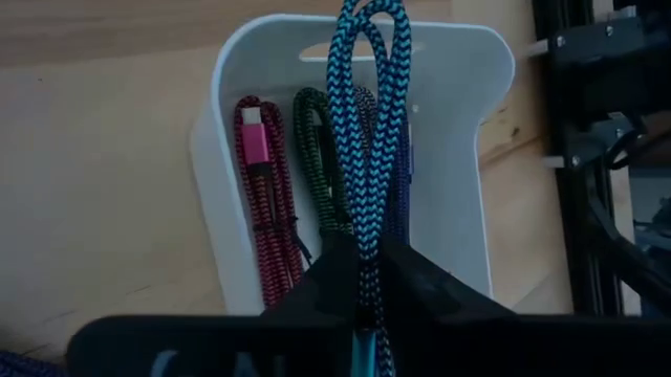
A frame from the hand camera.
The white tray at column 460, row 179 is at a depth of 184 mm.
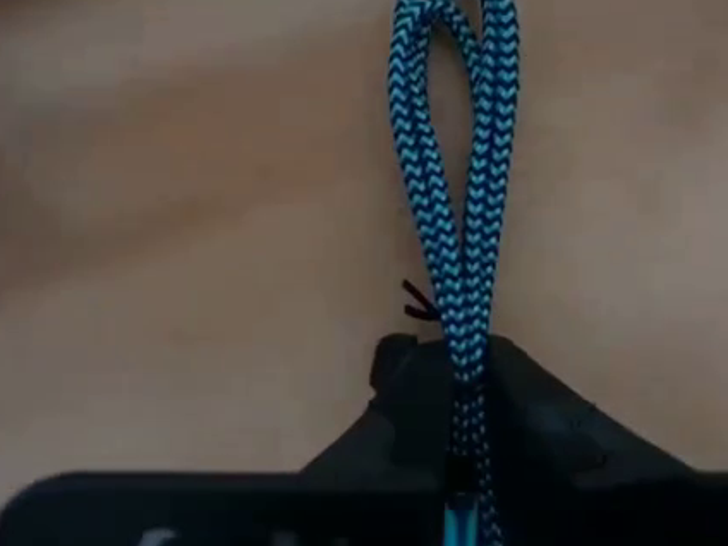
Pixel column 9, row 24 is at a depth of 94 mm.
